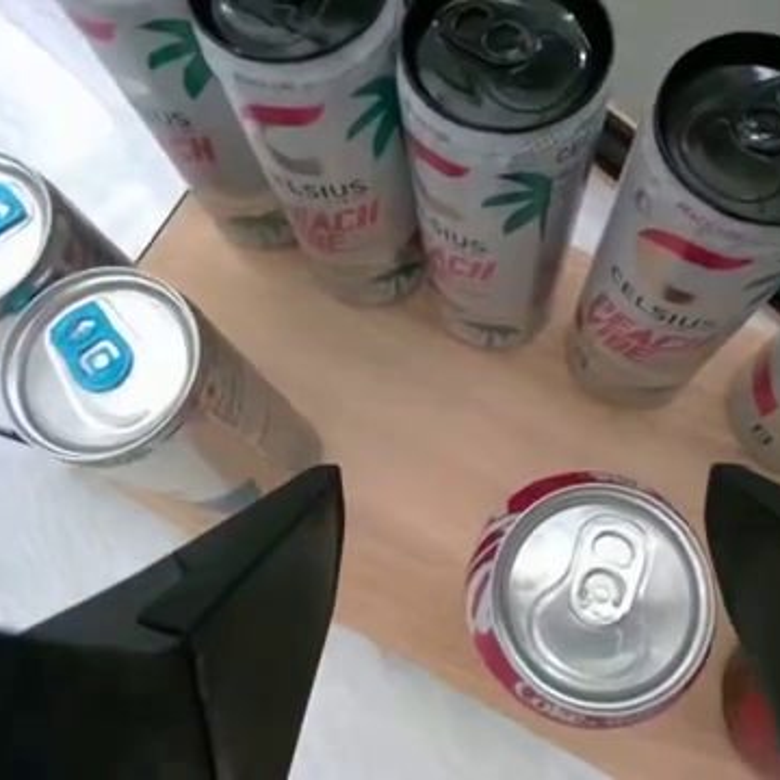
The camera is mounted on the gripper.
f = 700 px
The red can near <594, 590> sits 6.6in from the camera.
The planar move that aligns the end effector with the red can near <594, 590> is 0.9in to the right and 1.9in down.
